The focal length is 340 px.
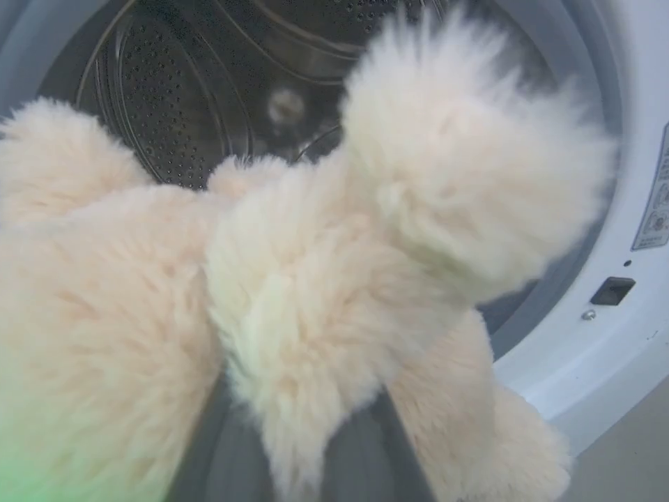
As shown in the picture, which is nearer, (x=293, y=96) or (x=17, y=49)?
(x=17, y=49)

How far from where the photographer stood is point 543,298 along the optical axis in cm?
22.7

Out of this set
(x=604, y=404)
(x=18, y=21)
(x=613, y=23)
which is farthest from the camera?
(x=604, y=404)

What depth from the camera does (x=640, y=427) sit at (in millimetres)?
762

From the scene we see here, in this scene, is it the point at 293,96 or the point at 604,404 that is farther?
the point at 293,96

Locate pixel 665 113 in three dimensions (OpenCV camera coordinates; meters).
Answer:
(0.161, -0.067, 0.167)

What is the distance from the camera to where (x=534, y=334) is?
10.09 inches

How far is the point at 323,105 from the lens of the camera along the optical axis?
19.85 inches

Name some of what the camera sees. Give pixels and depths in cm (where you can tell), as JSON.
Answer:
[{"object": "blurred teddy bear", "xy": [301, 292]}, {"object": "washing machine", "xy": [656, 56], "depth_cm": 15.0}]

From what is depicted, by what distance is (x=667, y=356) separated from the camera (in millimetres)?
260

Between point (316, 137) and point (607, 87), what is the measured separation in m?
0.420

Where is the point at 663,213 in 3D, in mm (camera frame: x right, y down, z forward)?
(192, -22, 204)

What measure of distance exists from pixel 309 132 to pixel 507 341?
15.89 inches

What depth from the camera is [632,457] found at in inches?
27.56

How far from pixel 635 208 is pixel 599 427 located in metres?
0.227

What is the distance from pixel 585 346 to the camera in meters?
0.268

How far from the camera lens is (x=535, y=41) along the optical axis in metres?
0.138
